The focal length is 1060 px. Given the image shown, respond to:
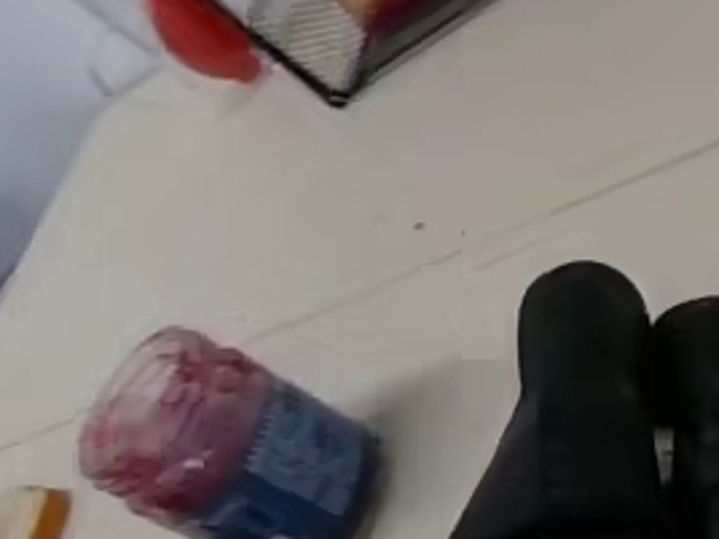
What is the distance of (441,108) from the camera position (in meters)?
0.496

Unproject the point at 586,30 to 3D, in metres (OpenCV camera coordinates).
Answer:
(0.095, -0.100, 0.430)

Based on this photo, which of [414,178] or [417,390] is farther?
[414,178]

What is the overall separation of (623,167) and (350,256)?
16.2 cm

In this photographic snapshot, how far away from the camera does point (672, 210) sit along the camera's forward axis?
0.321m

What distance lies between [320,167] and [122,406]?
0.816 feet

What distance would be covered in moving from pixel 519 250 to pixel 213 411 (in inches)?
4.75

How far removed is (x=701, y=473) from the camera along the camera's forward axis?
0.071 m

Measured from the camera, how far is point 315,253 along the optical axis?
0.517 metres

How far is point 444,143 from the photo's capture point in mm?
473

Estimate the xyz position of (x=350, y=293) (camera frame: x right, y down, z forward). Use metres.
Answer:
(-0.003, 0.010, 0.462)

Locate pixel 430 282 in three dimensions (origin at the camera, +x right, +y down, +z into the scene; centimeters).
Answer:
(2.9, 0.5, 41.3)

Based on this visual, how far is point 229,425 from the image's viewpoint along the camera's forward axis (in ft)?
1.094

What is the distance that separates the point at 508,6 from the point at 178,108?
416 millimetres

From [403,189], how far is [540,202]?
105 mm

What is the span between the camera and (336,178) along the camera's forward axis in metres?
0.548

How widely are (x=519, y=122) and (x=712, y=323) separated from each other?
34.7 centimetres

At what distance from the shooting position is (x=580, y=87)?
0.408 metres

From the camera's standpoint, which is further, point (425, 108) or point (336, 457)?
point (425, 108)

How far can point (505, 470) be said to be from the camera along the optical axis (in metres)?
0.075
